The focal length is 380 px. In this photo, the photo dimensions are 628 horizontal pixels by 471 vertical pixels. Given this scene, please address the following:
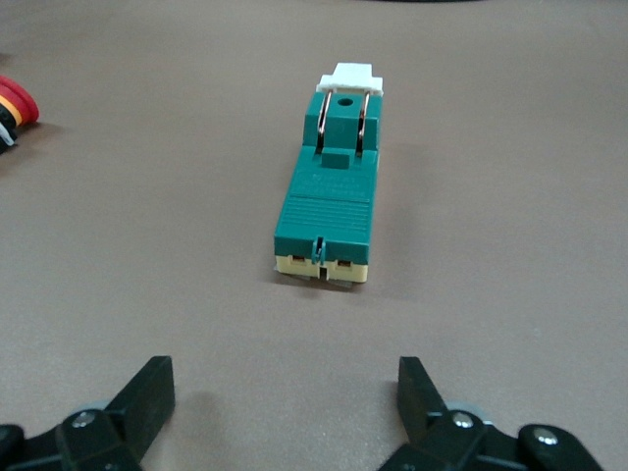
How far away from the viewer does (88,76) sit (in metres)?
0.357

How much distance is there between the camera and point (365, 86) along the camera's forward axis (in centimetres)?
22.2

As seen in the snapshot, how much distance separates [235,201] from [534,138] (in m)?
0.211

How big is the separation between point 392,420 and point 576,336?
0.296 ft

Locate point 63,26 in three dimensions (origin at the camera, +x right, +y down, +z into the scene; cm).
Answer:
(-30.5, -25.7, 45.4)

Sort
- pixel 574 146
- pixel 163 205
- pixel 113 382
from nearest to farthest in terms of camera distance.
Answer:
pixel 113 382 → pixel 163 205 → pixel 574 146

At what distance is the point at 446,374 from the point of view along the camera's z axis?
153 mm

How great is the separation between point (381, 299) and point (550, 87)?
26.6cm

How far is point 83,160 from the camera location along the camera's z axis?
26.4 centimetres

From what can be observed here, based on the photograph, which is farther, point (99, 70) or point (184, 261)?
point (99, 70)

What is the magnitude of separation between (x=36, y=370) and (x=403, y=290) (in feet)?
0.539

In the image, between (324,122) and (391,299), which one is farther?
(324,122)

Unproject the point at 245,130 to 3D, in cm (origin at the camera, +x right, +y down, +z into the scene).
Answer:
(-5.3, -8.1, 28.3)

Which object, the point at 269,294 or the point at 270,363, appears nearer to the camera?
the point at 270,363

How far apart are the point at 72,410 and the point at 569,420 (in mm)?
190

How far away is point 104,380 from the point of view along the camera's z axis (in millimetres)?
155

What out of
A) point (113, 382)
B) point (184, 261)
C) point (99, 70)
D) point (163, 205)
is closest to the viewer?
point (113, 382)

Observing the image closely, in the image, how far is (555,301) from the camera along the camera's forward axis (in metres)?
0.175

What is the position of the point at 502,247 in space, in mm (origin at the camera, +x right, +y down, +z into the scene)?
(97, 4, 198)

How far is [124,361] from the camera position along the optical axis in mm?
161

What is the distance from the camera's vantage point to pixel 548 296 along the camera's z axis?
17.7cm

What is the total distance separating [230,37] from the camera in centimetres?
41.4

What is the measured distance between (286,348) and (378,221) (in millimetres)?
91
